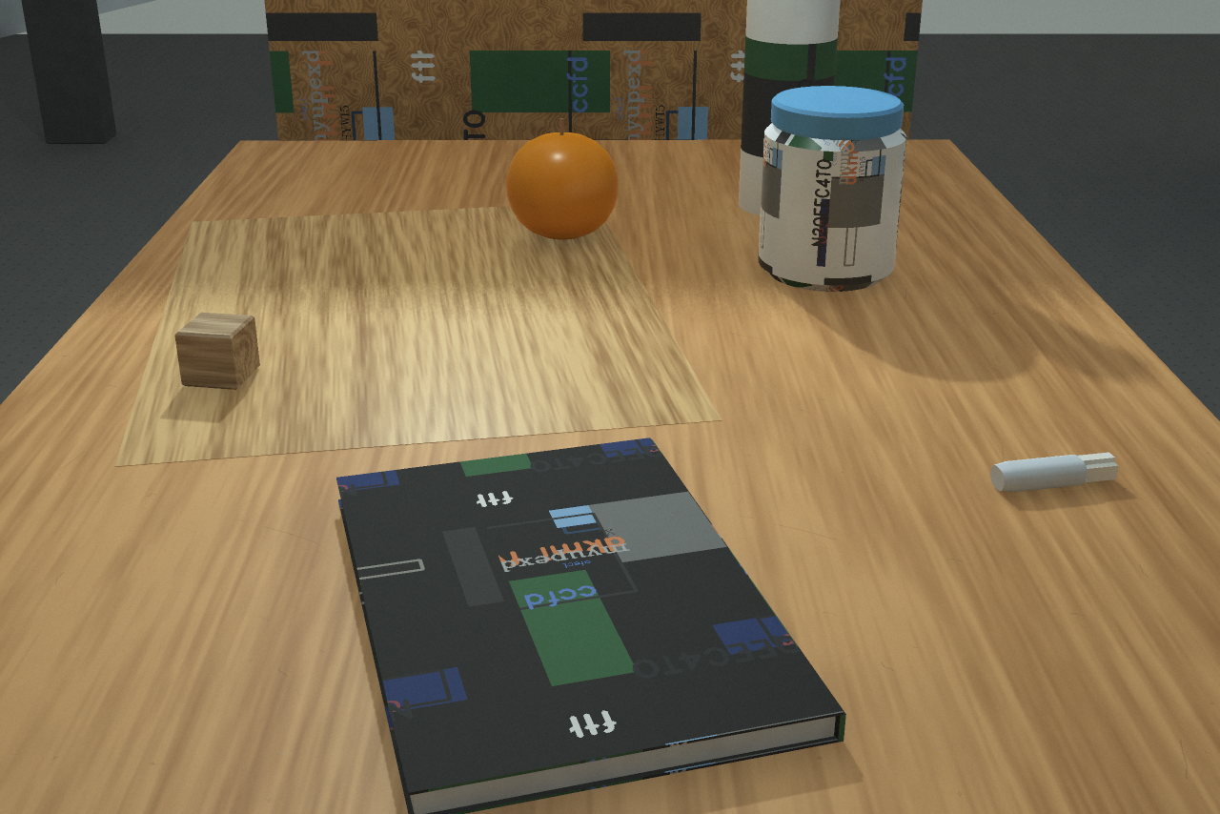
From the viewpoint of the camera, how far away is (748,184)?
36.72 inches

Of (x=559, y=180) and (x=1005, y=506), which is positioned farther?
(x=559, y=180)

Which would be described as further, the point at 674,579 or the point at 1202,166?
the point at 1202,166

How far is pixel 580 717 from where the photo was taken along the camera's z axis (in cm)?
42.5

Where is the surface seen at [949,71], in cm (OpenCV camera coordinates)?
(112.7, -111.4, 457.6)

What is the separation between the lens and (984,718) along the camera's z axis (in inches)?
17.48

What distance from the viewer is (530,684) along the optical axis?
17.34 inches

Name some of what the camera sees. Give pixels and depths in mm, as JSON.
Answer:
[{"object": "block", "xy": [217, 351], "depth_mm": 664}, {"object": "book", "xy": [566, 629], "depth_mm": 468}]

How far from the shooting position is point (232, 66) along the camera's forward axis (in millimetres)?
4617

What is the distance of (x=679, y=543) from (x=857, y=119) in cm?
33.3

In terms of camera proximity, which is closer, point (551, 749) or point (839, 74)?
point (551, 749)

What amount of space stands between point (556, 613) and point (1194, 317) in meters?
2.359

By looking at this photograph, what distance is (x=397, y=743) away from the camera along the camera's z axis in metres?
0.414

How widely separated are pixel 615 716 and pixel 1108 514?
25.0 centimetres

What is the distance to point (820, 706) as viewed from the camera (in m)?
0.431

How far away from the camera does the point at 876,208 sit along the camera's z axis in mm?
778

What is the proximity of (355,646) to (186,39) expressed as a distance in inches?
197.29

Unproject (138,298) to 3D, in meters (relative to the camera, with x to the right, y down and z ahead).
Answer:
(-0.269, -0.062, 0.787)
